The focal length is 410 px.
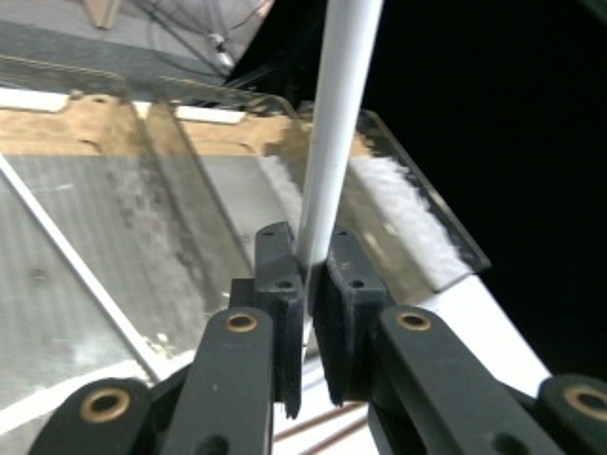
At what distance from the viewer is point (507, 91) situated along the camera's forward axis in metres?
1.106

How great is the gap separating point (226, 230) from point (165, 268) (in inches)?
2.04

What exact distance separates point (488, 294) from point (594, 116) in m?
0.667

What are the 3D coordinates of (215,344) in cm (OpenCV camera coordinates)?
(-1.4, 1.9, 6.4)

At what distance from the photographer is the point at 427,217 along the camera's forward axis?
55.8cm

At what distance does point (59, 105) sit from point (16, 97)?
30 mm

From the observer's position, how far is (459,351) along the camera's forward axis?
0.213 feet

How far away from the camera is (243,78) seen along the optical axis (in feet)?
5.147

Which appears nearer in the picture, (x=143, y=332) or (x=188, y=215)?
(x=143, y=332)

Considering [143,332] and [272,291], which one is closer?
[272,291]

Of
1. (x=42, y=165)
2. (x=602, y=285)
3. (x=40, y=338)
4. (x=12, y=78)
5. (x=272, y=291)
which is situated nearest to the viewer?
(x=272, y=291)

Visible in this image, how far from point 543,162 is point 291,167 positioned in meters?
0.888

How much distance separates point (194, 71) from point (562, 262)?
4.829 ft

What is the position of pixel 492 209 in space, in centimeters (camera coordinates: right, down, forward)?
(51.1, -4.9, 117.1)

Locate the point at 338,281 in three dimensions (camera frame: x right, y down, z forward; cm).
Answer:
(0.7, 1.1, 8.3)

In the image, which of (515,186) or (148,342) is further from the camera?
(515,186)

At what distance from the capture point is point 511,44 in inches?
42.62

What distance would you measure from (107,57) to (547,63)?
140.1cm

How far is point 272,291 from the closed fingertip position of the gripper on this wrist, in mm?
36

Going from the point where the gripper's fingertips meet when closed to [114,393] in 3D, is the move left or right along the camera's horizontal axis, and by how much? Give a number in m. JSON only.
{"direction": "left", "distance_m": 0.027}

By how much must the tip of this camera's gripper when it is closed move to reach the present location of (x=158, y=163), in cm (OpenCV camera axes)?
(-10.4, -5.2, 17.2)

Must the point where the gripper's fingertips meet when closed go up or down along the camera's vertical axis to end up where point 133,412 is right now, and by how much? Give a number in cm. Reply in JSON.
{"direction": "down", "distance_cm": 1.9}

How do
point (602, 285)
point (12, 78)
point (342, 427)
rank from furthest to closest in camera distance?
point (602, 285) → point (342, 427) → point (12, 78)

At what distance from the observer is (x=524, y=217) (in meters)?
1.131

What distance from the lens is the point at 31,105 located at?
29.5cm

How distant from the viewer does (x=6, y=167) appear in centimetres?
28.8

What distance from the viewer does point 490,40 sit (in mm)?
1106
